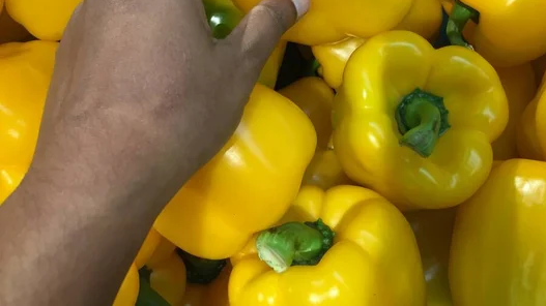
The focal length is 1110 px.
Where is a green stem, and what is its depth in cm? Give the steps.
Location: (294, 244)
Edges: (257, 252), (334, 237)
Size in pixels = sqrt((334 - 257)**2 + (252 - 237)**2) = 78 px
Physical size ~ 3.7 cm
Distance from the camera = focal length * physical size / size in pixels = 1110 * 3.7 / 78 = 52.7 cm
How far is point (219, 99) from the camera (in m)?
0.484
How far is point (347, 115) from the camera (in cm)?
56.0
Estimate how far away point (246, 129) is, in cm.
52.0
